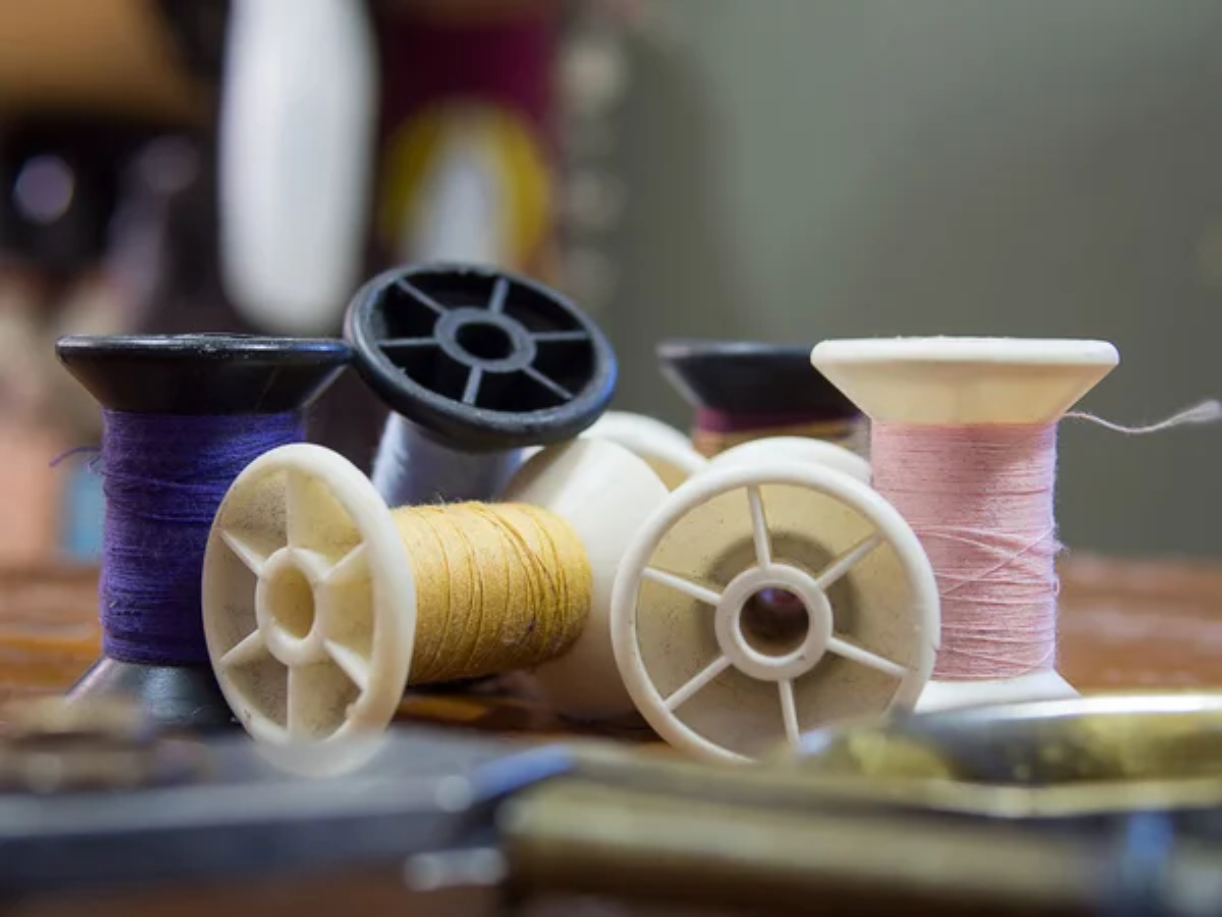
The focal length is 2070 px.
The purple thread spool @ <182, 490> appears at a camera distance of 211 millimetres.
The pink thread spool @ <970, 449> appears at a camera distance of 209 millimetres.
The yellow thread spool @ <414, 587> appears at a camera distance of 201 millimetres.
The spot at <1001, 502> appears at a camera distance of 211 millimetres.
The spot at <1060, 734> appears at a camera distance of 171 millimetres.
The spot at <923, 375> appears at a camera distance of 205 millimetres.
